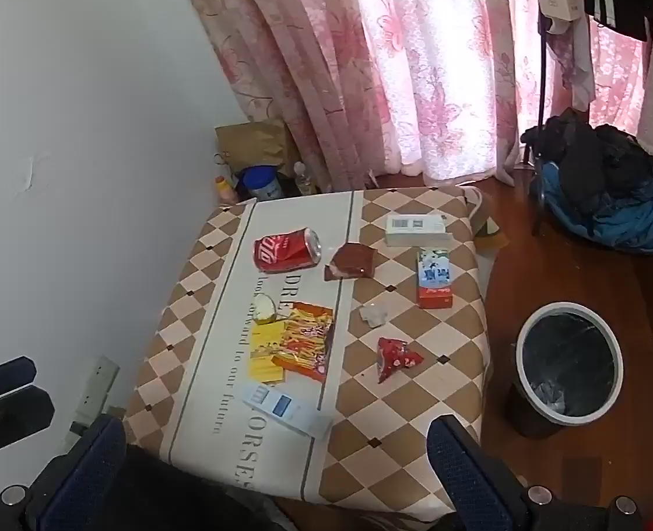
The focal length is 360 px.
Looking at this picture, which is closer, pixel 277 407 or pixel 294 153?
pixel 277 407

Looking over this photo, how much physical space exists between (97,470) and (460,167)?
136.4cm

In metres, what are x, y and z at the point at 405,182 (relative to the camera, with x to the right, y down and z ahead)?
(0.321, -0.337, 1.405)

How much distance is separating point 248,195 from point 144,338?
707 millimetres

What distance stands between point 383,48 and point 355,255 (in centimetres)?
81.3

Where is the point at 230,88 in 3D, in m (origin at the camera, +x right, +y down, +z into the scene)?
(-0.349, -0.710, 1.265)

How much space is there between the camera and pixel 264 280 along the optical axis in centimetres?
64.2

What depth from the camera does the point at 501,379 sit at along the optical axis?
2.724 ft

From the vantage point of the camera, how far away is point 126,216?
3.166 feet

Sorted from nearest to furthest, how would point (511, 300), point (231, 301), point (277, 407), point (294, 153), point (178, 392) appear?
point (277, 407), point (178, 392), point (231, 301), point (511, 300), point (294, 153)

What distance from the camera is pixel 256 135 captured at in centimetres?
133.9

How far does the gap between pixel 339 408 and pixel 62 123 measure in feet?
3.18

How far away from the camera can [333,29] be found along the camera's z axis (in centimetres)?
91.6

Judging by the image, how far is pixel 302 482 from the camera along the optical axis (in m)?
0.40

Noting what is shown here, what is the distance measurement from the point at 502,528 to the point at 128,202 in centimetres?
114.6

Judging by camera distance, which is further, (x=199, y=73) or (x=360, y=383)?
(x=199, y=73)

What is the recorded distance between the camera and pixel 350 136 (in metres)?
1.18

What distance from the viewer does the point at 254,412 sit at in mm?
481

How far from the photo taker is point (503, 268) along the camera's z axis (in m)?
1.04

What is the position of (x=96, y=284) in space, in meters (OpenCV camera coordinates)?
(-0.634, 0.036, 0.853)

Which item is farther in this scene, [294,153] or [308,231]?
[294,153]

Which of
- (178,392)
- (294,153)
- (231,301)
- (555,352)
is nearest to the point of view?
(178,392)

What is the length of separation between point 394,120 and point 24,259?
1.24 metres
